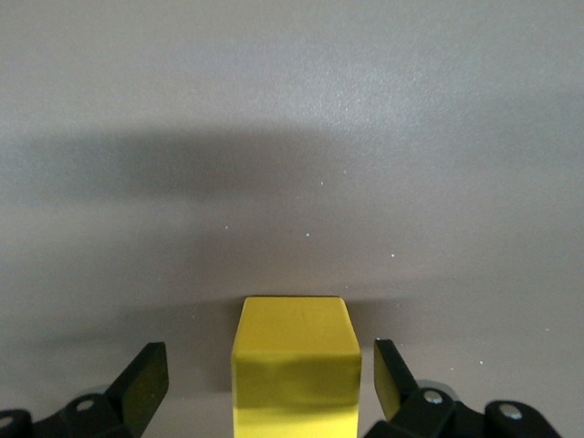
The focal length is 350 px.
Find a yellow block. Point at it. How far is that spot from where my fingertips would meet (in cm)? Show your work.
Where the fingertips would meet: pixel (271, 349), depth ~ 16.4 cm
Yellow block: pixel (297, 353), depth ~ 13.3 cm
Forward = object depth - fingertip depth = 13.3 - 16.4 = -3.1 cm
Right of the fingertips ~ 1.2 cm
Down from the fingertips ~ -1.0 cm
Total distance = sqrt(forward**2 + right**2 + down**2) = sqrt((-3.1)**2 + 1.2**2 + (-1.0)**2) = 3.5 cm
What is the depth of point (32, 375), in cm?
18.5
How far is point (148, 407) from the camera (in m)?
0.130
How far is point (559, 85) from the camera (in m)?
0.158
